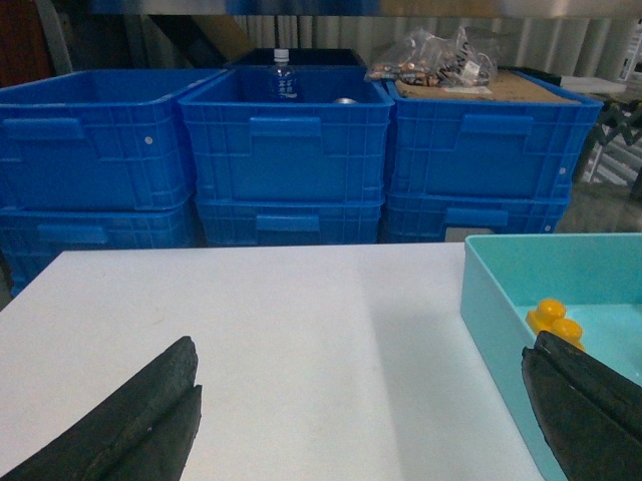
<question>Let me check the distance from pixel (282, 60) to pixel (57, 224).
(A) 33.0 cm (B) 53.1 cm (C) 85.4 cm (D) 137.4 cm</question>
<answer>B</answer>
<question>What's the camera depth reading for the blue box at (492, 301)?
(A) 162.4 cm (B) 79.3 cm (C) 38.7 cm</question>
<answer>C</answer>
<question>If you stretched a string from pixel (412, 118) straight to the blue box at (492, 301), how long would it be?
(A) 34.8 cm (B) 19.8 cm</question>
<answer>A</answer>
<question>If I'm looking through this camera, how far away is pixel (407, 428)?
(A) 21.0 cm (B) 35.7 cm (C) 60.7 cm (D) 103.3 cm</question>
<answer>B</answer>
